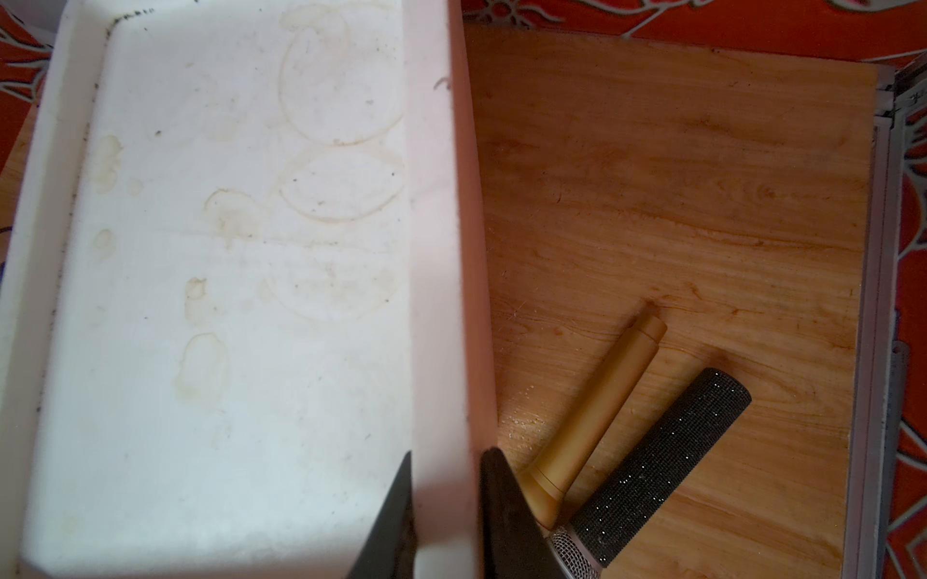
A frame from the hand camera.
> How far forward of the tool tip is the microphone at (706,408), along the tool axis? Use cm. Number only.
14.2
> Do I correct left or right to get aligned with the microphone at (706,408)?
right
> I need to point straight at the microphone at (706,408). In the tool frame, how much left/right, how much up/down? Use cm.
right 21.3 / down 12.4
